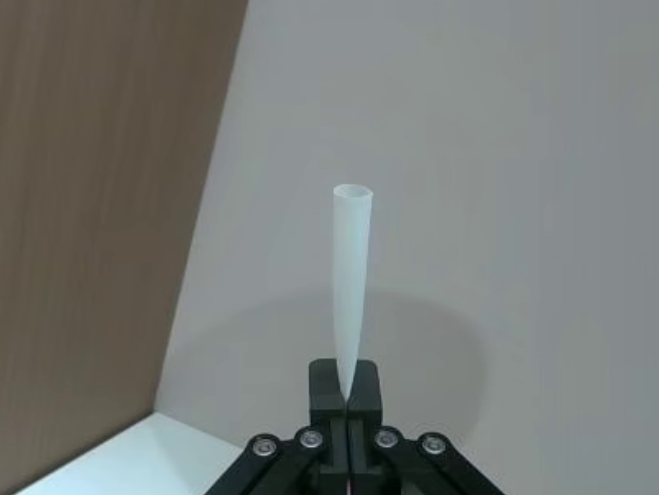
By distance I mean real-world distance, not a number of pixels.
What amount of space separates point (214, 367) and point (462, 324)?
1.001 feet

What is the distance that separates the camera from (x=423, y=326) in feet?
2.33

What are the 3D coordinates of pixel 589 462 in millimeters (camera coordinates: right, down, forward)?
(270, 224, 675)

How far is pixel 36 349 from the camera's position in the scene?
56.5cm

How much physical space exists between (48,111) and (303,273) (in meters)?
0.34

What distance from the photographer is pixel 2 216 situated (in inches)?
18.70

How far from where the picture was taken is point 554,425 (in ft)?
2.23

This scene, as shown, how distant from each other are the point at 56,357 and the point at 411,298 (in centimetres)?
36.4

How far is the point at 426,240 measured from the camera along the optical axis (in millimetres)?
696

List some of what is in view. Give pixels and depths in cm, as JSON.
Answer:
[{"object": "straw", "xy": [352, 277], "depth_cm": 16.2}]

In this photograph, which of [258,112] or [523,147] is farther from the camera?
[258,112]

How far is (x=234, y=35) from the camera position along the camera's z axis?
0.71 metres

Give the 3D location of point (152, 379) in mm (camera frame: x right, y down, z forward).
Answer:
(-219, 162, 794)

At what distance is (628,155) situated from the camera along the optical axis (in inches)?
24.57

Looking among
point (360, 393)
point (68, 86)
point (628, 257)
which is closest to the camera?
point (360, 393)

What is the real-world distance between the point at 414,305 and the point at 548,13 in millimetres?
324

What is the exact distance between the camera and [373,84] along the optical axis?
0.69 metres
